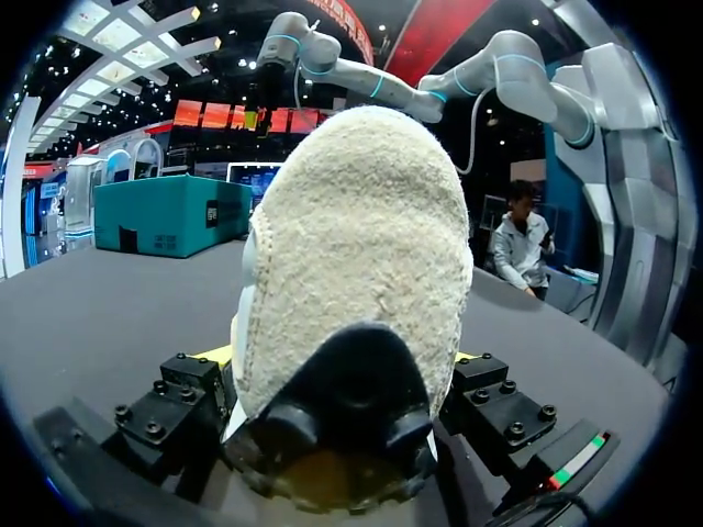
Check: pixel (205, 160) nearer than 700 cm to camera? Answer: yes
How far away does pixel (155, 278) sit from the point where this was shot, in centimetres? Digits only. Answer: 22.9
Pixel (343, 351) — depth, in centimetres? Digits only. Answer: 4.7
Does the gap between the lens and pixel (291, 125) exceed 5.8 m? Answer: no
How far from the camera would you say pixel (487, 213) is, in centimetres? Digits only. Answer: 207.2
